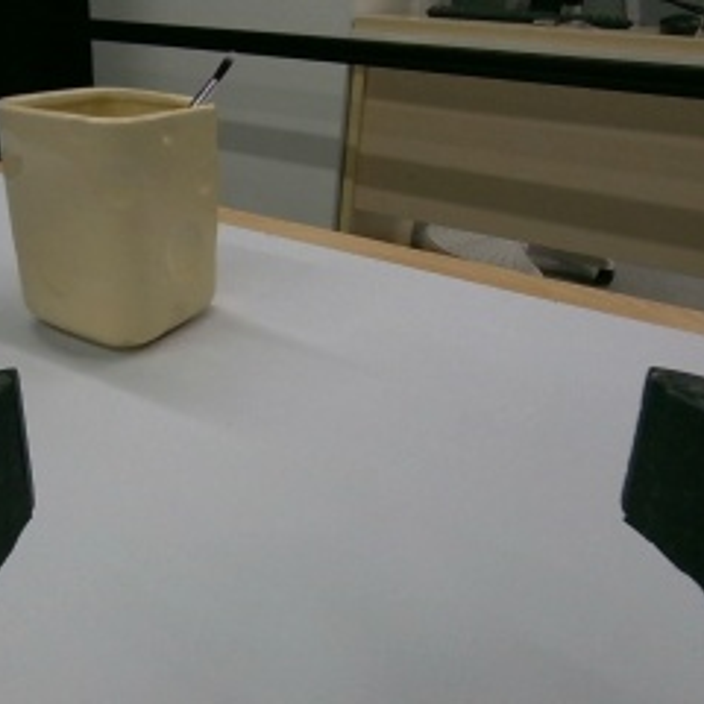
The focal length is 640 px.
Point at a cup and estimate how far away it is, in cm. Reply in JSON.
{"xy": [110, 212], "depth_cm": 27.1}
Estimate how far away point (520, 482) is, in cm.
24.0
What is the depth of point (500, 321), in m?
0.361
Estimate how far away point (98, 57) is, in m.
1.695
